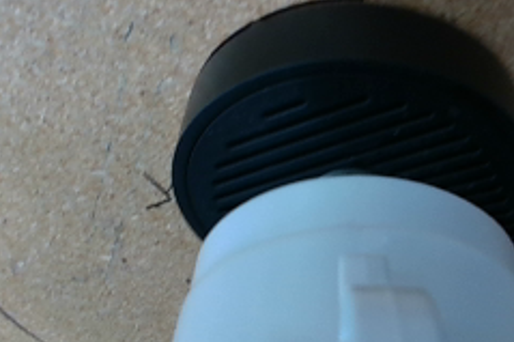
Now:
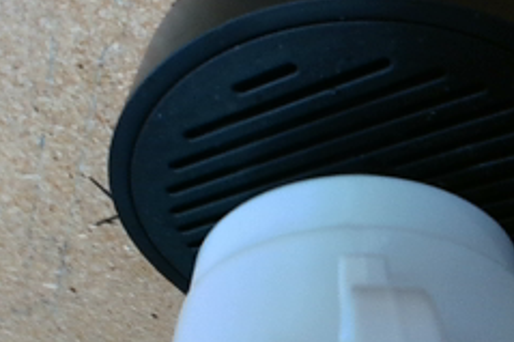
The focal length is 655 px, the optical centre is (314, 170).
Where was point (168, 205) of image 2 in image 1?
[212, 194]
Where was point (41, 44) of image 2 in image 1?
[114, 78]
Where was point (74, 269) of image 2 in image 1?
[126, 244]
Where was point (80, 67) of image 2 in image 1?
[142, 94]
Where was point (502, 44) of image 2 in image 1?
[440, 86]
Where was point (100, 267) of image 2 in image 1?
[146, 242]
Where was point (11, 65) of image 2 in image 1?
[90, 93]
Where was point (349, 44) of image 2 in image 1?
[340, 87]
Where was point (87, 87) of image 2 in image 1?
[146, 108]
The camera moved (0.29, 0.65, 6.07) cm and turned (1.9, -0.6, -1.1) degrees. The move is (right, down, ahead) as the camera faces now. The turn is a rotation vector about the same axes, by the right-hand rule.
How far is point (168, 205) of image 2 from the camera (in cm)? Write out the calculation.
Match in image 1: (212, 194)
Lens distortion: small
With the camera's turn undone = (212, 194) rotated by (-1.9, 0.6, 1.1) degrees = (218, 214)
Shift in x = 218 - 168 = 50 px
Pixels from centre = 218 - 314 = -96 px
Depth = (focal length * move right - pixels from centre * move ahead) / shift = (655 * 0.29 - (-96) * 6.07) / 50 = (189.95 - (-582.72)) / 50 = 772.67 / 50 = 15.5 cm
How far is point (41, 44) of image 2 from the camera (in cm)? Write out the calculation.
Match in image 1: (114, 78)
Lens distortion: small
With the camera's turn undone = (114, 78) rotated by (-1.9, 0.6, 1.1) degrees = (124, 97)
Shift in x = 124 - 41 = 83 px
Pixels from centre = 124 - 314 = -190 px
Depth = (focal length * move right - pixels from centre * move ahead) / shift = (655 * 0.29 - (-190) * 6.07) / 83 = (189.95 - (-1153.3)) / 83 = 1343.25 / 83 = 16.2 cm
